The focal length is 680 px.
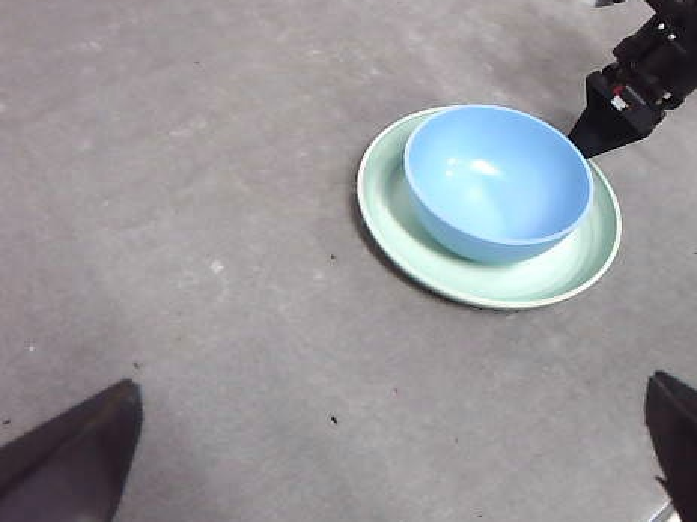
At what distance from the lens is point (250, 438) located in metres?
0.404

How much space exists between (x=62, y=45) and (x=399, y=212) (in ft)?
1.090

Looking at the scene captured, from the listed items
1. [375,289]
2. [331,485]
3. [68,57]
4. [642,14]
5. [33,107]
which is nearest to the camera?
[331,485]

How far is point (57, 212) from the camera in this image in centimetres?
49.2

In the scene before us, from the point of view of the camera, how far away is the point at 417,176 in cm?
49.6

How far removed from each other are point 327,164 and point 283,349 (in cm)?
17.1

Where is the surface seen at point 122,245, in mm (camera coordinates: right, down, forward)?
(-153, -11, 479)

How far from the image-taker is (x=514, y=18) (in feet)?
2.269

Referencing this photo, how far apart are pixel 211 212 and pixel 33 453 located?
0.412 metres

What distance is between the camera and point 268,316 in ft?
1.484

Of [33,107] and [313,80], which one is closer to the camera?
[33,107]

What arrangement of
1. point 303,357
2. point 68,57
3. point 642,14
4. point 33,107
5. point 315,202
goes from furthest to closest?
point 642,14
point 68,57
point 33,107
point 315,202
point 303,357

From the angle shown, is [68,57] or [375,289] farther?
[68,57]

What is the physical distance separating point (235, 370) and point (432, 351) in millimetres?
125

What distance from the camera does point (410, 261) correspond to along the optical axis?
1.562ft

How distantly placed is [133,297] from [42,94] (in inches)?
8.52

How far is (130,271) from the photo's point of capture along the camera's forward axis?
46.7 centimetres

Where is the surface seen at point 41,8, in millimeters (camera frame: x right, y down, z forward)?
(-274, -227, 627)

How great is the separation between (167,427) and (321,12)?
0.435m

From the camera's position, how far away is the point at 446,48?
652mm

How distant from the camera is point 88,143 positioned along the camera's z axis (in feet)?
1.750

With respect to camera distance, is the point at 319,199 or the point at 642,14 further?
the point at 642,14

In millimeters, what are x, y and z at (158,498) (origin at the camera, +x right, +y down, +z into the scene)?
(-101, 127, 381)
